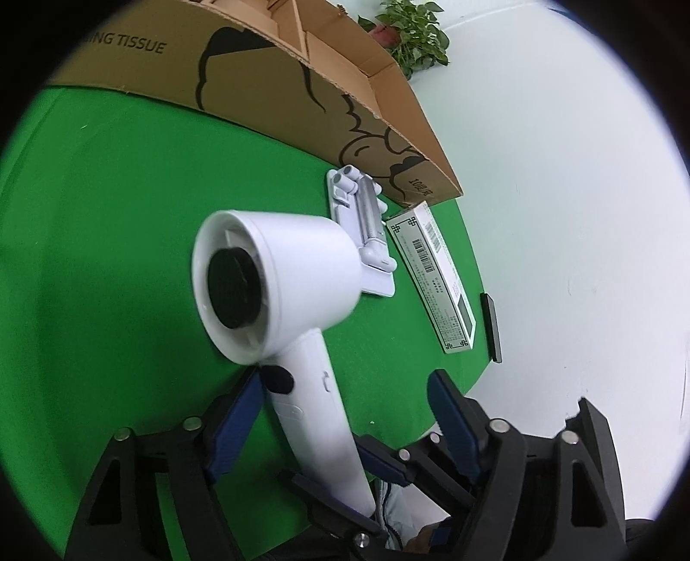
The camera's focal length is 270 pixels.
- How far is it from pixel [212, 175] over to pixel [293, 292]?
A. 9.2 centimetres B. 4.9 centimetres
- A
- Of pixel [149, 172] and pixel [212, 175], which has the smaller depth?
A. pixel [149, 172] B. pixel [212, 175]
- A
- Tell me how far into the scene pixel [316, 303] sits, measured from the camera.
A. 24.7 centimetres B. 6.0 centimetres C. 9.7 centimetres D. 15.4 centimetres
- C
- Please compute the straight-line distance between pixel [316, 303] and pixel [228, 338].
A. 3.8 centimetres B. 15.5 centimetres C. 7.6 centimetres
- A
